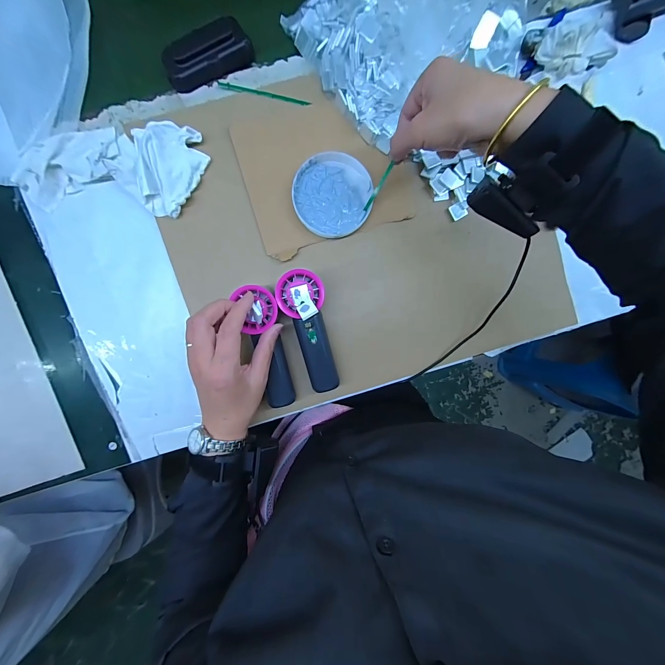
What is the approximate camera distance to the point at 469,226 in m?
0.38

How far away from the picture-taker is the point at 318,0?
354mm

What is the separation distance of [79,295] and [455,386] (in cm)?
116.9

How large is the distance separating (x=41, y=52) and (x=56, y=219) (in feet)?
0.65

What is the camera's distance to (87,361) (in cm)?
38.3

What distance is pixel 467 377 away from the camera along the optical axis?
1.16 meters

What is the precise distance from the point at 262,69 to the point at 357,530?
20.32 inches

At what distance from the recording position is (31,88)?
345 millimetres

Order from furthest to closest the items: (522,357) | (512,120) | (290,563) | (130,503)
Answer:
(522,357) > (130,503) > (512,120) > (290,563)

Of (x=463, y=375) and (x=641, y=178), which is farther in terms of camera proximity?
(x=463, y=375)

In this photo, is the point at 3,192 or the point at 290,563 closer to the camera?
the point at 290,563

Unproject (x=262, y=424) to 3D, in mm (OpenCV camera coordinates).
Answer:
(-95, 124, 389)

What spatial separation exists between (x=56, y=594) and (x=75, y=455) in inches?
10.58

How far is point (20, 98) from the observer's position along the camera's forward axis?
33.9 cm

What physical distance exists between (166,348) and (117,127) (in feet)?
0.94

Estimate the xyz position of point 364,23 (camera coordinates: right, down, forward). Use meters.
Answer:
(0.037, -0.365, 0.338)

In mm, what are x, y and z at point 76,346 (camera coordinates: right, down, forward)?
(-339, 18, 379)

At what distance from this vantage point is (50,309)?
1.225 feet

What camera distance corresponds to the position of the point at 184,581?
0.30 metres

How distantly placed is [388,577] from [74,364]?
0.45 metres

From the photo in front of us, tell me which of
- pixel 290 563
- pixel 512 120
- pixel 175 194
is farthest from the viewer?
pixel 175 194

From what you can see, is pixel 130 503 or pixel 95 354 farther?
pixel 130 503

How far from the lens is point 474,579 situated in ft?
0.51
